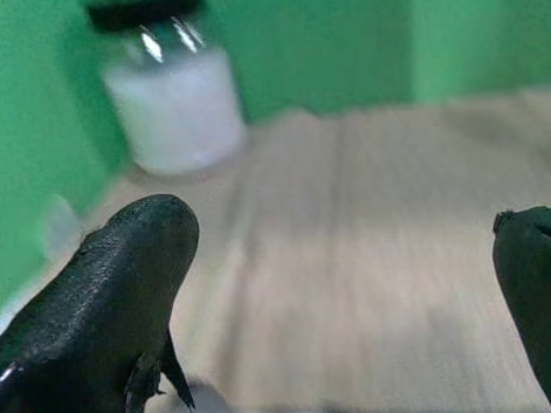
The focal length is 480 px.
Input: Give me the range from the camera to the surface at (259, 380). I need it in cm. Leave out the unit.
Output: 24.8
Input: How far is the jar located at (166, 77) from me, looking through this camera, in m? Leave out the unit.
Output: 0.377
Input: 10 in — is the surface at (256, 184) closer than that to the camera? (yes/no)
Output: no
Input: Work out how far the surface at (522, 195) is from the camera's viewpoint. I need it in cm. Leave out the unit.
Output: 31.9
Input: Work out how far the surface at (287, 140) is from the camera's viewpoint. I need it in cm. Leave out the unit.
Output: 44.6
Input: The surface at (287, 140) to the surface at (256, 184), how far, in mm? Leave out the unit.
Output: 70
